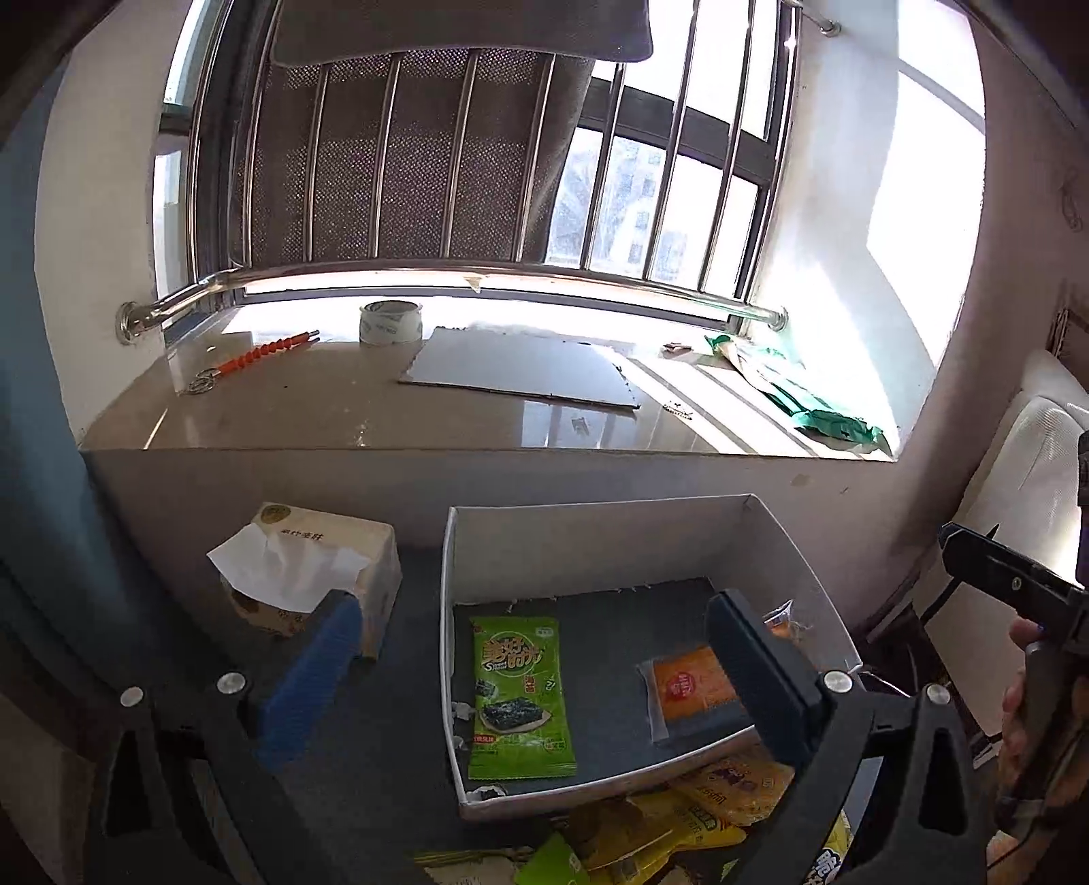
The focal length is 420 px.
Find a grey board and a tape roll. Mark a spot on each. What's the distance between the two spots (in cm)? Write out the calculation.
Grey board: at (525, 368), depth ~ 52.3 cm
Tape roll: at (390, 320), depth ~ 53.5 cm
Gap across the image ~ 20.6 cm
Depth gap = 53.5 - 52.3 = 1.2 cm
Distance = sqrt(gap across the image**2 + depth gap**2) = sqrt(20.6**2 + 1.2**2) = 20.6 cm
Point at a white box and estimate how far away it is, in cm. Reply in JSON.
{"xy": [599, 538], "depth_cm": 34.9}
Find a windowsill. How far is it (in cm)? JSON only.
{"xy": [341, 409], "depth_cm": 39.4}
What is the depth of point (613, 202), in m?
0.641
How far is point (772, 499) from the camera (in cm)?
49.3
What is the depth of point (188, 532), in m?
0.346
